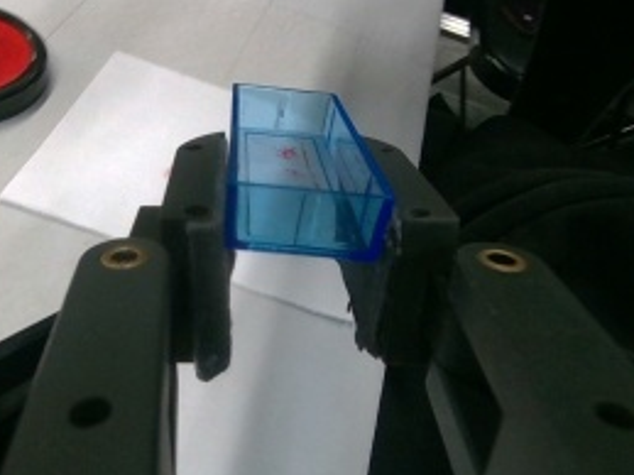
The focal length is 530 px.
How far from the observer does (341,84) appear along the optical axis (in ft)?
0.980

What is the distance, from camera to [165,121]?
0.243m

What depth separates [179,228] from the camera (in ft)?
0.269

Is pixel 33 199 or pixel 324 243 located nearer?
pixel 324 243

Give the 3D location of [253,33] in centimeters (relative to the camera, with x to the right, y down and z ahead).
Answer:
(-3.7, -11.8, 30.2)

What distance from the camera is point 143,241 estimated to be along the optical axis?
0.081 m

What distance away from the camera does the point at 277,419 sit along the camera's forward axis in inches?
7.20

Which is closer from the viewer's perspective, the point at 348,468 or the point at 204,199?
the point at 204,199

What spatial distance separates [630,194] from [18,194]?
0.815 feet

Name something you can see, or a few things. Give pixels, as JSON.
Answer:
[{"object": "little see-through blue cap", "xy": [304, 177]}]

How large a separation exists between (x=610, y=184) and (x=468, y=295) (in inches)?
7.46

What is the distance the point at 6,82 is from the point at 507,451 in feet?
0.768

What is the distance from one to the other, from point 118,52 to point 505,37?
74.4cm

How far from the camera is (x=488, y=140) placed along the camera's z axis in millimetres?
325

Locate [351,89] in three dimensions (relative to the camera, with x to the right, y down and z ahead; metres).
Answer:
(0.018, -0.082, 0.298)

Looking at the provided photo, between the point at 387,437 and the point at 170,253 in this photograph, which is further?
the point at 387,437

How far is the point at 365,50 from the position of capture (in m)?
0.325

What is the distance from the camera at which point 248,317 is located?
0.201m
